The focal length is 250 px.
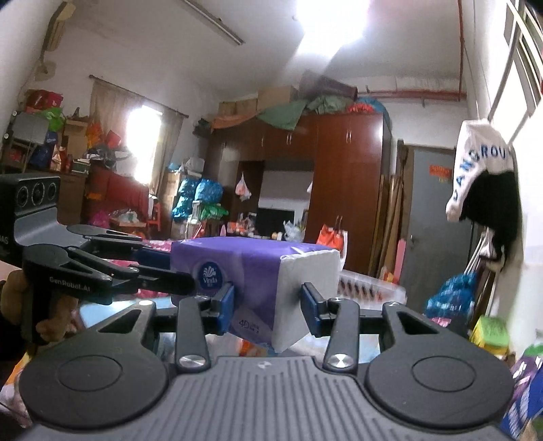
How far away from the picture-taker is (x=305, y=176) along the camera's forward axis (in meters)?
3.416

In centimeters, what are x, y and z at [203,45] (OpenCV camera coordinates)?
(-92.4, -259.2, 286.4)

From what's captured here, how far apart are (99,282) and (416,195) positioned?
2.888 meters

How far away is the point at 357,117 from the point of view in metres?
2.556

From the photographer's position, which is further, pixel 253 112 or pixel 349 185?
pixel 253 112

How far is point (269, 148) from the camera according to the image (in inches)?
126.97

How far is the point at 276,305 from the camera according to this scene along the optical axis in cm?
13.0

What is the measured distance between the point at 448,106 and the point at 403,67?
76.6 cm

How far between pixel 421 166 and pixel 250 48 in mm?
2673

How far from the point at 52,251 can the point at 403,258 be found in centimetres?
286.3

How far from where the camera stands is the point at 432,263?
2.279 meters

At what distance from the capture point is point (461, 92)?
2088 millimetres

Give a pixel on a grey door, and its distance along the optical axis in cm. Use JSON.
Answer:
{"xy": [431, 217], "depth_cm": 231.9}

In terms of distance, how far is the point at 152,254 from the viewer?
0.732ft

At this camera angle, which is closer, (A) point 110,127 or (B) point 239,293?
(B) point 239,293

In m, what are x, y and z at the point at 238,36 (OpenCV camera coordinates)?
(-0.394, -2.499, 2.626)

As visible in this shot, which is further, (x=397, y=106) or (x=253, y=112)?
(x=253, y=112)

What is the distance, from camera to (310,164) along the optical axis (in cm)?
304.4

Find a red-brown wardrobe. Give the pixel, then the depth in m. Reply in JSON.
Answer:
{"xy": [350, 190], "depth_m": 2.579}
